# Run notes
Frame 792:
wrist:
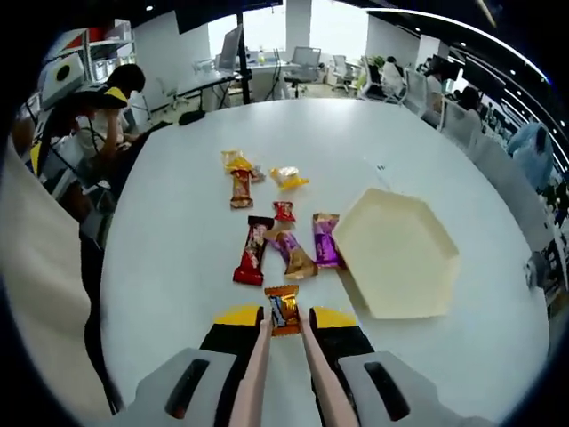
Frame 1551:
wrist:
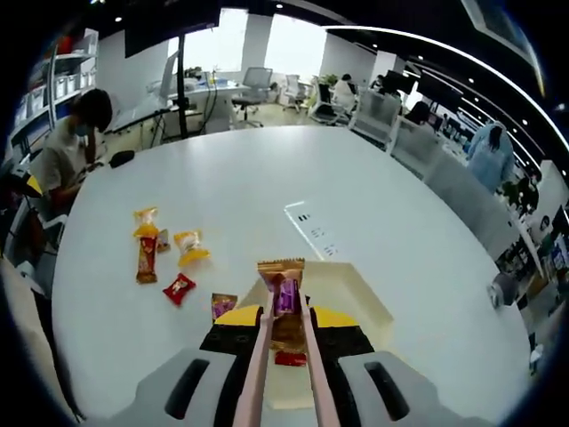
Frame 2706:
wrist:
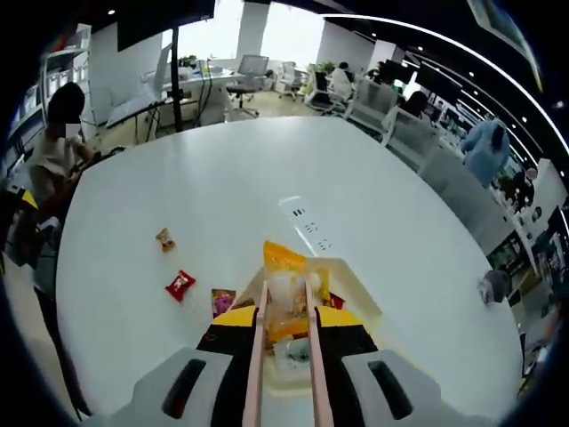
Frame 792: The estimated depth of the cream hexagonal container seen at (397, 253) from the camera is 237 mm.
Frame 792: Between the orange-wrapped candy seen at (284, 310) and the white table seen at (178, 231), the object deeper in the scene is the white table.
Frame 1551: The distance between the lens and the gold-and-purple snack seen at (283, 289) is 130 mm.
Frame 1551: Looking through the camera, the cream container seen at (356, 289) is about 250 mm away.
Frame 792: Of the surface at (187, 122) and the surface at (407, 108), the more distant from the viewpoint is the surface at (407, 108).
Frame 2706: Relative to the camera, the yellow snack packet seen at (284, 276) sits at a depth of 130 mm.
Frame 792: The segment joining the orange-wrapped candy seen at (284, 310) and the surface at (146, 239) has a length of 263 mm.
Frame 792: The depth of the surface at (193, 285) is 211 mm.
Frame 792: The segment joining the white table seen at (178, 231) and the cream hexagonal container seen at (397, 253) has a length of 334 mm.
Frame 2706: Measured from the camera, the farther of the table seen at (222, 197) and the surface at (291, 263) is the table seen at (222, 197).
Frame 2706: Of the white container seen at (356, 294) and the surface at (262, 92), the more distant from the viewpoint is the surface at (262, 92).
